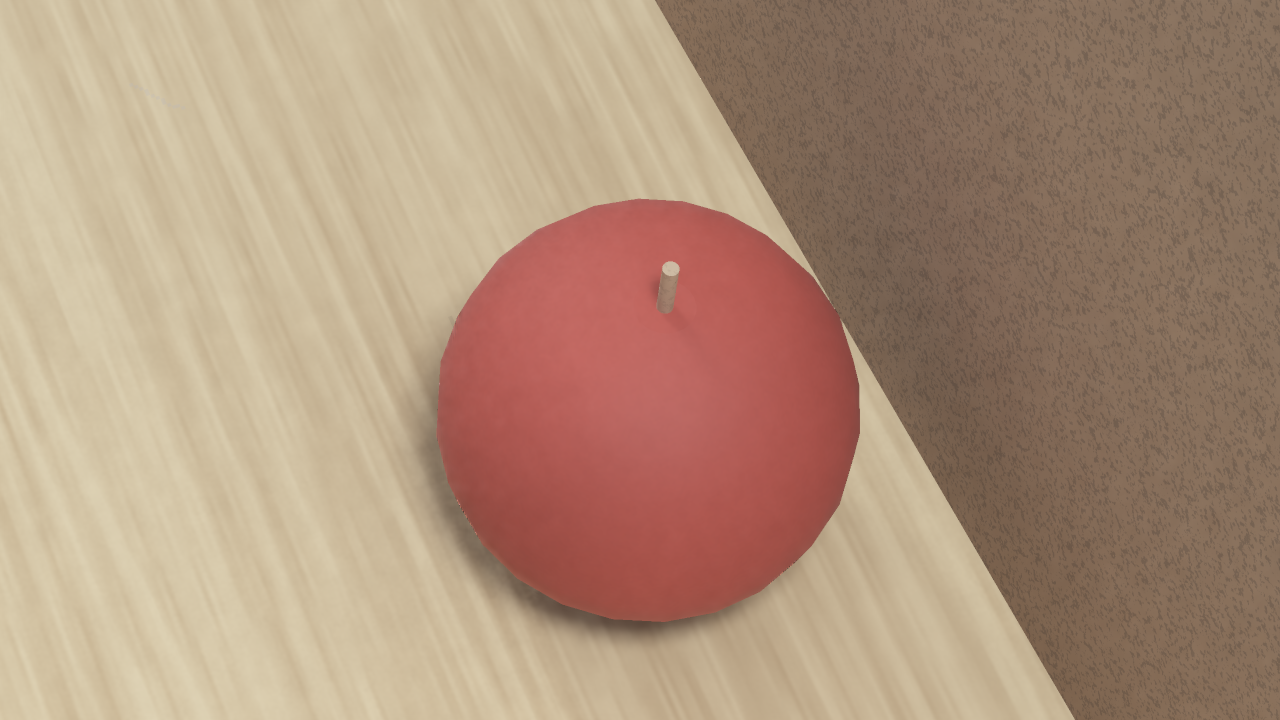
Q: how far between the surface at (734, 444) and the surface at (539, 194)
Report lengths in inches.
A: 3.8 inches
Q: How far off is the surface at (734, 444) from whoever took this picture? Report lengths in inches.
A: 21.2 inches
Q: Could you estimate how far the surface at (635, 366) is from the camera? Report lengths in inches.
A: 21.2 inches
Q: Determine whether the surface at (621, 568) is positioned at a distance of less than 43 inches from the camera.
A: Yes
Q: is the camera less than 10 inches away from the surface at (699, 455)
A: No
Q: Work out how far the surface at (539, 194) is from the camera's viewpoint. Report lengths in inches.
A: 24.5 inches
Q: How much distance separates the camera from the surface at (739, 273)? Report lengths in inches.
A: 21.6 inches
